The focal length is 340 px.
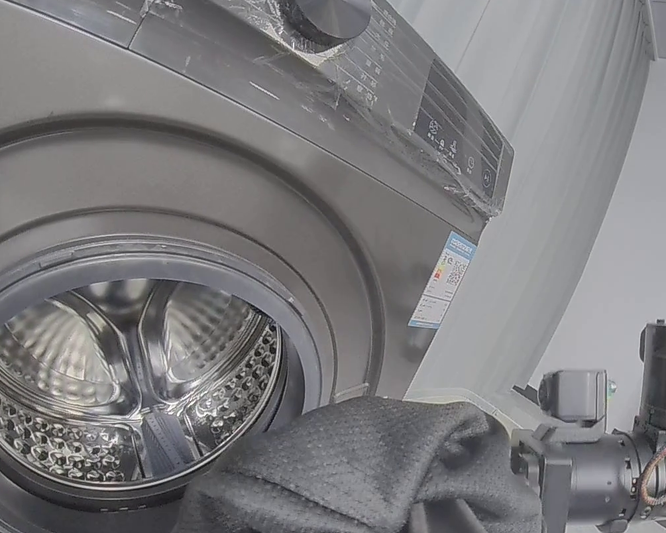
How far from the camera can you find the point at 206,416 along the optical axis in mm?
563

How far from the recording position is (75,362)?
447mm

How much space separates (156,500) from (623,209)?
276.1 centimetres

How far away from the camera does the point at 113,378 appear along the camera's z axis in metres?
0.50

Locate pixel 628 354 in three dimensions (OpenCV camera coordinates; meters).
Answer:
(1.895, 0.579, 1.701)

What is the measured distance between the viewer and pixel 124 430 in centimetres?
52.3

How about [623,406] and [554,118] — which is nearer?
[554,118]

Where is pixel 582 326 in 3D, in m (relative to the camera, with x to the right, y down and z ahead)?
(1.679, 0.412, 1.946)

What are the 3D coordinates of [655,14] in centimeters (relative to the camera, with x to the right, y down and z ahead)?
(221.1, -183.5, 143.0)

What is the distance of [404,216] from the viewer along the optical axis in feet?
0.96

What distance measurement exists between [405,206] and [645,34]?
3.05m

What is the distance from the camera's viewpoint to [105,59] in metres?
0.14

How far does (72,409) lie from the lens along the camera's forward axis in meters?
0.45

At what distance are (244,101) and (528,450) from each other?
26.2cm

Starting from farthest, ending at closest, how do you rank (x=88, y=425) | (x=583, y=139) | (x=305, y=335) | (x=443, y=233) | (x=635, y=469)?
1. (x=583, y=139)
2. (x=88, y=425)
3. (x=443, y=233)
4. (x=305, y=335)
5. (x=635, y=469)

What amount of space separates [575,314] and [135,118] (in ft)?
8.43

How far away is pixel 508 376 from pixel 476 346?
2.236ft

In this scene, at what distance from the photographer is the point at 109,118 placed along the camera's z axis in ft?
0.51

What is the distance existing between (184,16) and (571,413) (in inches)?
12.04

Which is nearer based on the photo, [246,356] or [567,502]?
[567,502]

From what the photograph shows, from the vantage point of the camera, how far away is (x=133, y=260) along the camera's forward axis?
0.619 feet

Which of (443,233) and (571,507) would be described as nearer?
(571,507)

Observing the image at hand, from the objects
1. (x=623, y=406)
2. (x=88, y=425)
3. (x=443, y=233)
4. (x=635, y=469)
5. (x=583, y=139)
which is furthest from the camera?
(x=623, y=406)
